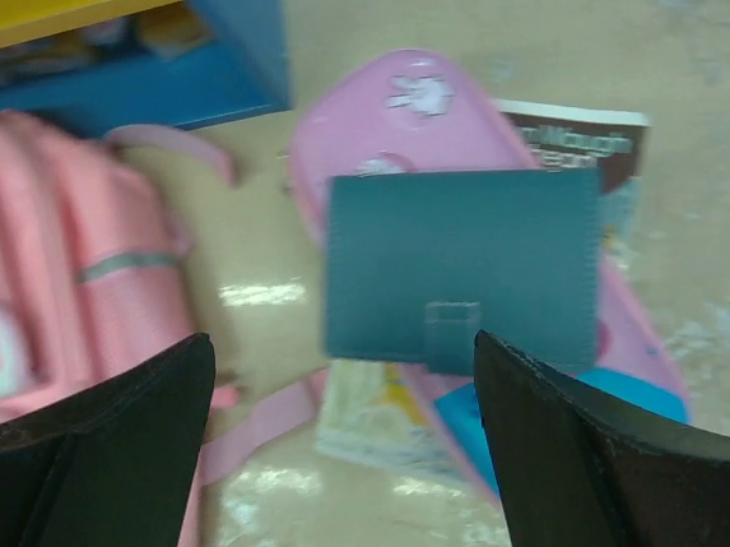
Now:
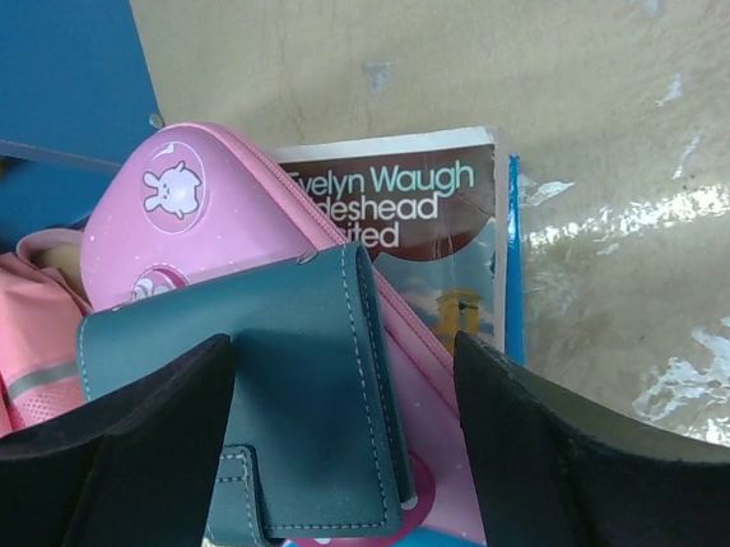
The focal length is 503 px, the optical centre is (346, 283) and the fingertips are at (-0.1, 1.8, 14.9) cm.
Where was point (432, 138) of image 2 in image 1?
[594, 114]
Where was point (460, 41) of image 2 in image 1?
[573, 62]
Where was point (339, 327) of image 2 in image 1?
[577, 223]
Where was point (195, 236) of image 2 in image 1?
[432, 135]
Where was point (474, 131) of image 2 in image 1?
[631, 115]
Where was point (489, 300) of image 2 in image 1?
[623, 233]
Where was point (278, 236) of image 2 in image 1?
[504, 152]
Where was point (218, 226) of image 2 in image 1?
[455, 132]
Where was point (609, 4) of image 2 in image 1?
[684, 65]
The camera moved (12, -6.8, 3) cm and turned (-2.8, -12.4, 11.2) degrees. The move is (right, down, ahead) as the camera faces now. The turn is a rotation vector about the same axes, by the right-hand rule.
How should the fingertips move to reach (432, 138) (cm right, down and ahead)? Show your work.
Same point in image 1: (594, 114)
Lens distortion: small
With the camera's turn undone = (594, 114) rotated by (2.8, 12.4, -11.2) degrees = (706, -4)
Parallax in x = 706 − 432 = 274 px
Pixels from centre = 706 − 346 = 360 px
Depth = (focal length × move right − pixels from centre × move ahead) / parallax = (503 × 12 − 360 × 3) / 274 = (6036 − 1080) / 274 = 4956 / 274 = 18.1 cm
Right of the camera = (x − centre x) × depth / focal length = (432 − 346) × 18.1 / 503 = 3.1 cm
Down from the camera = (y − centre y) × depth / focal length = (138 − 283) × 18.1 / 503 = -5.2 cm
From the fingertips = (right, down, depth) − fingertips = (3.1, -5.2, 18.1) − (-0.1, 1.8, 14.9) = (3.2, -7.0, 3.2) cm
Between the fingers? no
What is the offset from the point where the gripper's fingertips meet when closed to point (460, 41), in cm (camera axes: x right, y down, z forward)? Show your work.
Same point in image 1: (573, 62)
Lens distortion: small
With the camera's turn undone = (573, 62) rotated by (2.8, 12.4, -11.2) degrees = (668, -57)
Parallax in x = 668 − 460 = 208 px
Pixels from centre = 668 − 346 = 322 px
Depth = (focal length × move right − pixels from centre × move ahead) / parallax = (503 × 12 − 322 × 3) / 208 = (6036 − 966) / 208 = 5070 / 208 = 24.4 cm
Right of the camera = (x − centre x) × depth / focal length = (460 − 346) × 24.4 / 503 = 5.5 cm
Down from the camera = (y − centre y) × depth / focal length = (41 − 283) × 24.4 / 503 = -11.7 cm
From the fingertips = (right, down, depth) − fingertips = (5.5, -11.7, 24.4) − (-0.1, 1.8, 14.9) = (5.6, -13.5, 9.5) cm
Between the fingers? no
